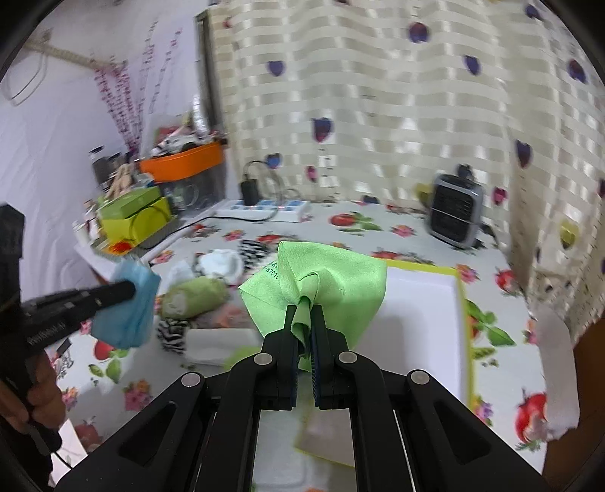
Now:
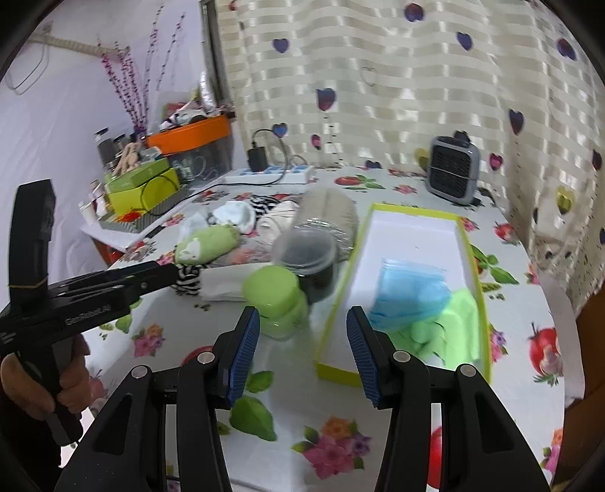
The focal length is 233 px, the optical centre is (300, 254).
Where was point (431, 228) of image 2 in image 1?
[428, 283]
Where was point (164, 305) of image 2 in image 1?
[151, 360]
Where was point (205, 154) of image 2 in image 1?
[198, 182]
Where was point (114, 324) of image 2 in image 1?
[104, 370]
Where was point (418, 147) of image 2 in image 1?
[418, 182]
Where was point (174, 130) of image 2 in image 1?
[166, 157]
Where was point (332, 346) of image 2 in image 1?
[314, 422]
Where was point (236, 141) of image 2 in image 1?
[229, 169]
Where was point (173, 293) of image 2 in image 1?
[159, 349]
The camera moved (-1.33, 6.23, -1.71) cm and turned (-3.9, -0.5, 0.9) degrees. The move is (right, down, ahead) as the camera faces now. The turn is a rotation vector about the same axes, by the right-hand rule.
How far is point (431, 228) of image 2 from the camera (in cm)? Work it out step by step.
In image 1: (428, 283)
Lens distortion: too large to triangulate
Depth by eye ≈ 33.7 cm
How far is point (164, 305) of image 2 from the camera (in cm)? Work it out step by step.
In image 1: (151, 360)
Lens distortion: too large to triangulate
Depth by eye ≈ 28.4 cm
